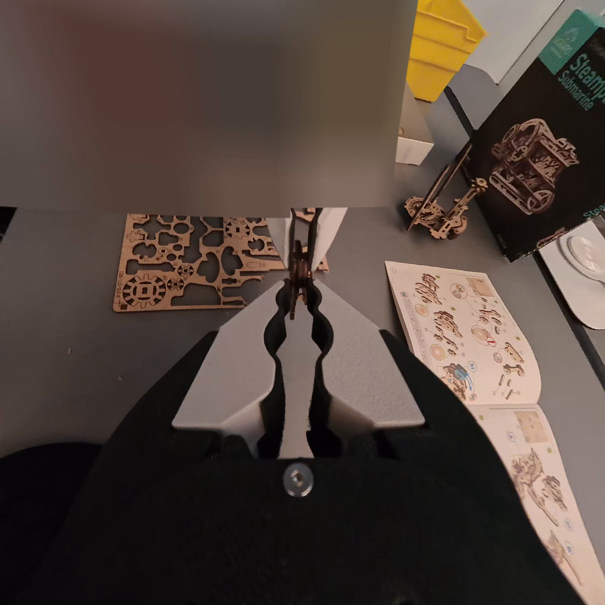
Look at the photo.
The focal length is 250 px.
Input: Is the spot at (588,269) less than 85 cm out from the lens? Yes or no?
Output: Yes
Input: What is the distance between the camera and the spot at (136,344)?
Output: Measured from the camera, the spot at (136,344) is 18.9 cm away.
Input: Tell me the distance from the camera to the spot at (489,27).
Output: From the viewpoint of this photo, the spot at (489,27) is 220.0 cm away.
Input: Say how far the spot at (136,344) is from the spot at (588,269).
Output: The actual distance between the spot at (136,344) and the spot at (588,269) is close to 56.1 cm.
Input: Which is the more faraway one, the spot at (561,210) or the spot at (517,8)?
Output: Seen from the camera, of the spot at (561,210) and the spot at (517,8) the further one is the spot at (517,8).
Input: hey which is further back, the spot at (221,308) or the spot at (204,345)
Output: Of the spot at (221,308) and the spot at (204,345), the one with the larger depth is the spot at (221,308).
